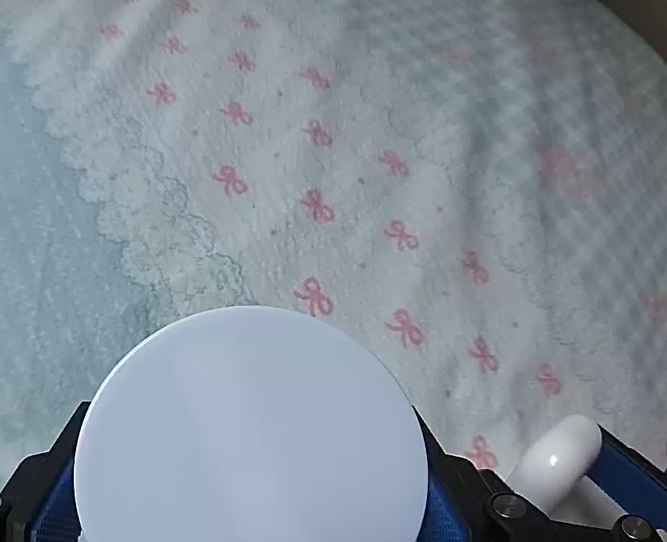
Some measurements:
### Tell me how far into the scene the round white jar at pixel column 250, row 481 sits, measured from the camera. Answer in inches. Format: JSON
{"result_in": 2.9}

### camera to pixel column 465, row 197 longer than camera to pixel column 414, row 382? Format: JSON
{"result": true}

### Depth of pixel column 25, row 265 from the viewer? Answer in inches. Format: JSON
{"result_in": 6.0}

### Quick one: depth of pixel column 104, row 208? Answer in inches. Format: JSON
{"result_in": 6.7}

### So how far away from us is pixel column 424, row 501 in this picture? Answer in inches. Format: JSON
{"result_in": 3.3}

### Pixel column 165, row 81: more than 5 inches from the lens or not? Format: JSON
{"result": true}

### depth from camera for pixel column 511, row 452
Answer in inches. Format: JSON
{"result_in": 6.8}

